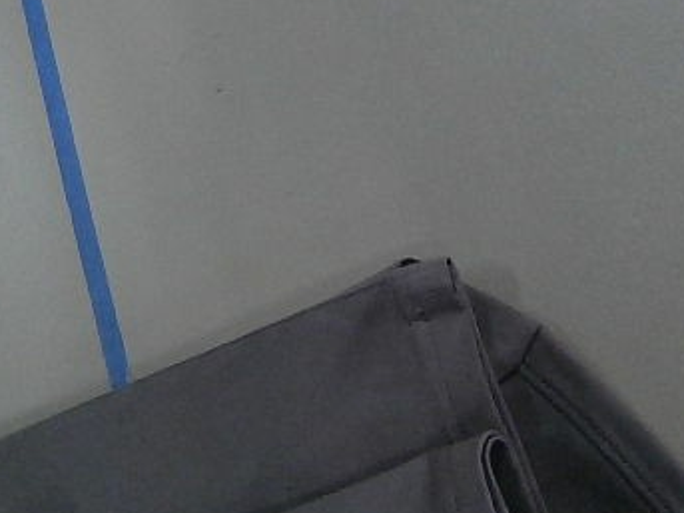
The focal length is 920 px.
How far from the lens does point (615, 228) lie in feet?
0.961

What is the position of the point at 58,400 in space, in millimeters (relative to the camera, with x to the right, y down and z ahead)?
(-114, 58, 382)

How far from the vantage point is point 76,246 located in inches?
14.95

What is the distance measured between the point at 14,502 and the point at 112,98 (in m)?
0.169

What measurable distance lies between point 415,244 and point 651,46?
102 mm

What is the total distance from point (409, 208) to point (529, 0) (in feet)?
0.268

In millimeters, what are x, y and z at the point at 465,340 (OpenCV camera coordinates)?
(42, 28, 309)

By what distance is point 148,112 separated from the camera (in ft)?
1.207

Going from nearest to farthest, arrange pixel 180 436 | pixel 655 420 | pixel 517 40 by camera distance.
pixel 655 420, pixel 517 40, pixel 180 436

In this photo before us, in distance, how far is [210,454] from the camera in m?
0.351

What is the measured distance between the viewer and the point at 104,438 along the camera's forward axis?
37.0 cm

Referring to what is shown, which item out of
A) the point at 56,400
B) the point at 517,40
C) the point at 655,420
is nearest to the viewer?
the point at 655,420

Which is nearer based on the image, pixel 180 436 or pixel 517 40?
pixel 517 40

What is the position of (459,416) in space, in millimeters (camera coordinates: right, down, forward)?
(40, 54, 311)

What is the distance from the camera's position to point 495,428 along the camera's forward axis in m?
0.303

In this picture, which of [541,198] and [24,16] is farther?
[24,16]

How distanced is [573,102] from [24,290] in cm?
23.5

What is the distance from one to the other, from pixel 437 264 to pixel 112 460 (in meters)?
0.154

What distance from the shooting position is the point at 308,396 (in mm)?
335

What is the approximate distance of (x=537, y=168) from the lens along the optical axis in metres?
0.304

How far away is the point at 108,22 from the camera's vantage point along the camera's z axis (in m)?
0.378

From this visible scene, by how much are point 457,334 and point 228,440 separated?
0.099 meters

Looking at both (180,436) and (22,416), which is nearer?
(180,436)
